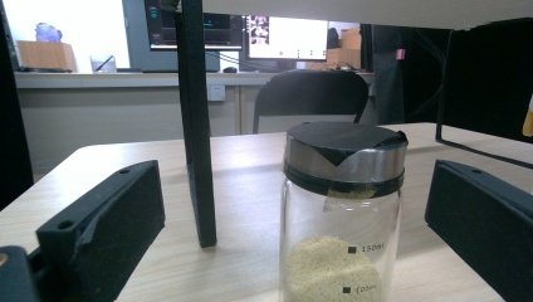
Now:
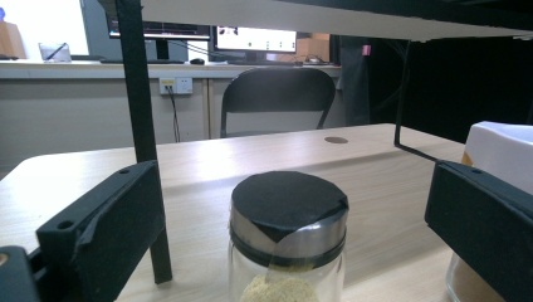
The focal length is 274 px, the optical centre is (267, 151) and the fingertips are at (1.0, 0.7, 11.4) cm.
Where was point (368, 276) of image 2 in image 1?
[419, 251]
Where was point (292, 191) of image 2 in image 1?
[346, 125]
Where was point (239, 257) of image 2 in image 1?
[293, 198]
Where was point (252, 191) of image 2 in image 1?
[307, 126]
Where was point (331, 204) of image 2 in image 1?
[389, 136]
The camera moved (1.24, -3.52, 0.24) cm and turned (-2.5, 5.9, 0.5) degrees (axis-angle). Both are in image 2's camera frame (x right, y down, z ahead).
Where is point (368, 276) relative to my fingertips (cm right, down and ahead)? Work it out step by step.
Match in image 1: (419, 251)
Lens distortion: small
Without the rotation = (419, 251) rotated by (2.5, -5.9, -0.5) degrees = (383, 232)
Disparity in y = 232 - 276 = -44 px
Pixels from centre = 232 - 151 = 81 px
Depth = (focal length * move down - pixels from centre * move ahead) / disparity = (274 * (-3.52) - 81 * 0.24) / (-44) = (-964.48 - 19.44) / (-44) = -983.92 / (-44) = 22.4 cm
Right of the camera ≈ 8.4 cm
Down from the camera ≈ 10.3 cm
Offset = (right, down, depth) - fingertips = (8.4, 10.3, 22.4) - (1.0, 0.7, 11.4) = (7.4, 9.6, 11.0) cm
Would the fingertips close on that exact spot? no
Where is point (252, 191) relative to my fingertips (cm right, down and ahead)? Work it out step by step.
Match in image 1: (307, 126)
Lens distortion: small
Without the rotation = (307, 126) rotated by (2.5, -5.9, -0.5) degrees = (278, 114)
Disparity in y = 114 - 191 = -77 px
Pixels from centre = 114 - 151 = -37 px
Depth = (focal length * move down - pixels from centre * move ahead) / disparity = (274 * (-3.52) - (-37) * 0.24) / (-77) = (-964.48 - (-8.88)) / (-77) = -955.6 / (-77) = 12.4 cm
Right of the camera = (x - centre x) * depth / focal length = (252 - 267) * 12.4 / 274 = -0.7 cm
Down from the camera = (y - centre y) * depth / focal length = (191 - 151) * 12.4 / 274 = 1.8 cm
Offset = (right, down, depth) - fingertips = (-0.7, 1.8, 12.4) - (1.0, 0.7, 11.4) = (-1.7, 1.1, 1.0) cm
Would the fingertips close on that exact spot? maybe
